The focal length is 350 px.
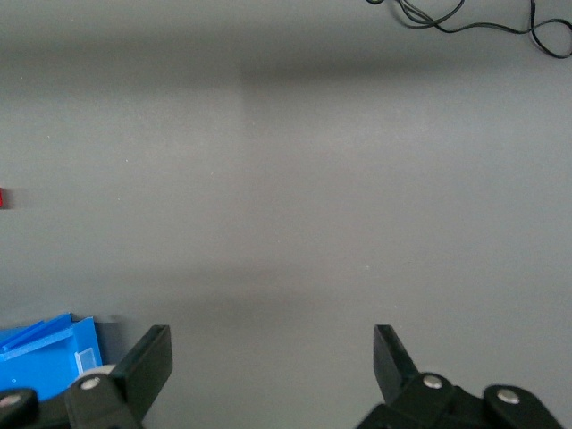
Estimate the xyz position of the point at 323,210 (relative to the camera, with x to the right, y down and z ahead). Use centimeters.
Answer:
(6.0, -0.9, 60.1)

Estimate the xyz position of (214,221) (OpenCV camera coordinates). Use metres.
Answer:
(-0.129, 0.009, 0.611)

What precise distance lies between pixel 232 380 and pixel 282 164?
0.41 metres

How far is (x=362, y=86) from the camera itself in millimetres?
574

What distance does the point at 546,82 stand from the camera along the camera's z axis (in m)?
0.56

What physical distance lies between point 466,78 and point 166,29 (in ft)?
1.66

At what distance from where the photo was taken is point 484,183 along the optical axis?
0.58 metres

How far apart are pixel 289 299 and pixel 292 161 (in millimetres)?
246

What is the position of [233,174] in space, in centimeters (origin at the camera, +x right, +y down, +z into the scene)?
(-9.5, -7.1, 60.1)

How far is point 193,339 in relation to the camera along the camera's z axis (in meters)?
0.64

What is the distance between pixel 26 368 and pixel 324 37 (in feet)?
2.52

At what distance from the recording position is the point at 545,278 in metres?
0.59

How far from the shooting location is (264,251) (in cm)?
61.4

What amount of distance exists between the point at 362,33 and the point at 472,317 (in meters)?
0.52

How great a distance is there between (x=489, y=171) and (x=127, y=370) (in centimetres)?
62.0

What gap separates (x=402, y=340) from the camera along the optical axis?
61.8cm

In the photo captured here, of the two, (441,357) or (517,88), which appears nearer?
(517,88)

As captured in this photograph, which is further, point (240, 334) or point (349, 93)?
point (240, 334)

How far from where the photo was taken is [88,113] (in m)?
0.60

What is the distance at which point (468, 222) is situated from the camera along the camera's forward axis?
1.937ft
